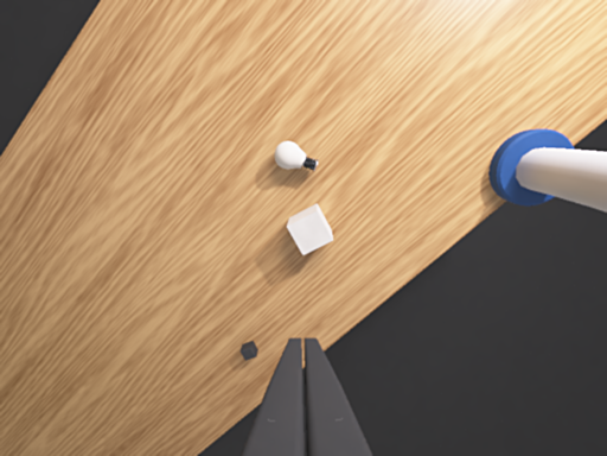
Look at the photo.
Tell me the depth offset from the block located at column 310, row 229 to point column 101, row 407. Tell me briefly.
Looks like 14.7 cm.
Where along the depth axis is the bulb located at column 293, row 157, counting from the camera? Answer in a sentence.
I'd estimate 35.3 cm.
How far are the block located at column 310, row 229 and the bulb located at column 293, row 157 from each other? Tell me briefly.
Looks like 8.7 cm.
Looking at this photo, what's the depth of point column 190, row 197? Answer in a sentence.
It's about 40.3 cm away.
Work out how far point column 445, row 172 is from the camera's viewpoint. Tell me briefly.
38.2 cm, roughly.
Find the distance between point column 432, row 214 and the camera. Answer in a sentence.
Its depth is about 39.8 cm.
How far does the camera sit from point column 308, row 311? Tell me briefly.
Around 44.6 cm.
